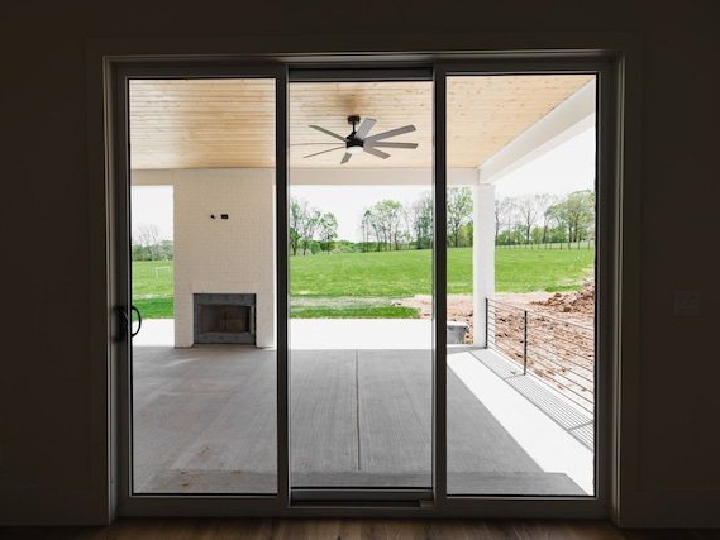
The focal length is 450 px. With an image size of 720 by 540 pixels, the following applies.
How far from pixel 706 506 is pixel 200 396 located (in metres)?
3.35

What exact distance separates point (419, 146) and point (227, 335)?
3.08 meters

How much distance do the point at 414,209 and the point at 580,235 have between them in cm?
265

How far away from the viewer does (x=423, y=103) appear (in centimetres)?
365

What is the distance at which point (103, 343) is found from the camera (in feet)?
6.70

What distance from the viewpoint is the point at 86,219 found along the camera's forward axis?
204 cm

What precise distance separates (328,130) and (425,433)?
2.72 m

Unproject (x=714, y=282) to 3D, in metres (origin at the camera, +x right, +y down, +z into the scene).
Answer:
(1.60, 0.06, 2.04)

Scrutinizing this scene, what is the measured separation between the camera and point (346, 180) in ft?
21.0

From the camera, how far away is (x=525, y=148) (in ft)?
14.5

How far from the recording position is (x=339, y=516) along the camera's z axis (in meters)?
2.09

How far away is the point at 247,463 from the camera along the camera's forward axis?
260 cm

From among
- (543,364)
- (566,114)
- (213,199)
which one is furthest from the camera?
(213,199)

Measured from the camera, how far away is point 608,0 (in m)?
2.01

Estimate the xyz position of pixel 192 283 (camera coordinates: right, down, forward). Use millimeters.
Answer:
(-1483, 124, 3934)

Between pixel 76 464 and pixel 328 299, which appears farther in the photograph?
pixel 328 299

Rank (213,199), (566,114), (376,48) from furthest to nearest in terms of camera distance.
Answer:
1. (213,199)
2. (566,114)
3. (376,48)

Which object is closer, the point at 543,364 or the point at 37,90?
the point at 37,90

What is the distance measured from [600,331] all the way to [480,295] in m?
4.17

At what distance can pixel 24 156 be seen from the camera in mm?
2028

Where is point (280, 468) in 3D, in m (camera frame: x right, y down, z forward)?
(-0.38, 0.94, 2.11)

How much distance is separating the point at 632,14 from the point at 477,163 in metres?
3.63

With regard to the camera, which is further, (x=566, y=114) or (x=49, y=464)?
(x=566, y=114)
